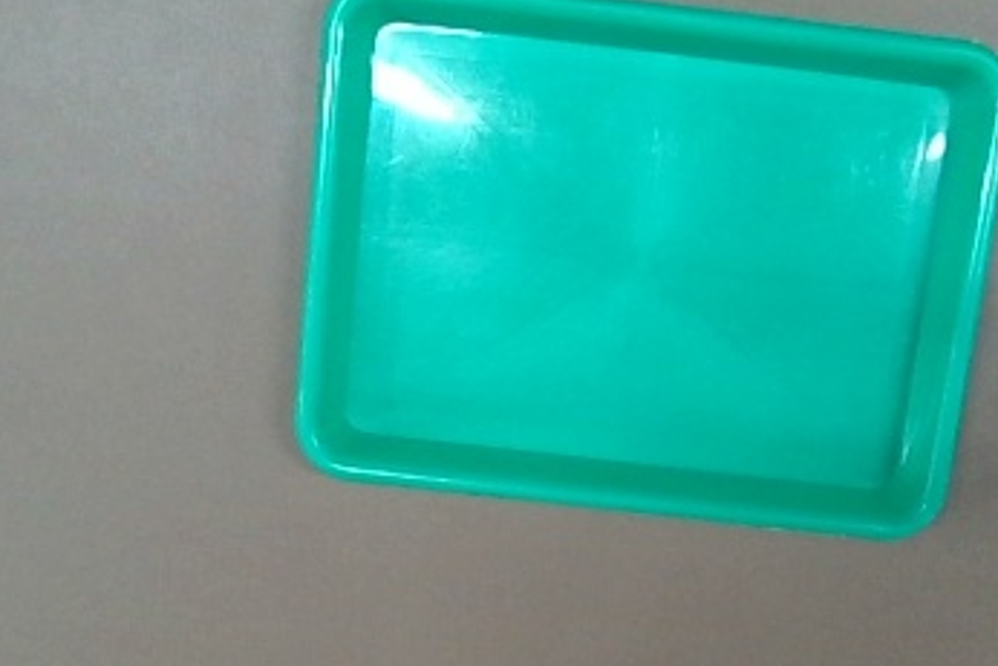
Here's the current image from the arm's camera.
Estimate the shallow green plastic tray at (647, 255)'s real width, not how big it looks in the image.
roughly 33.6 centimeters
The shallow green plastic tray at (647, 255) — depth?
roughly 58.0 centimeters
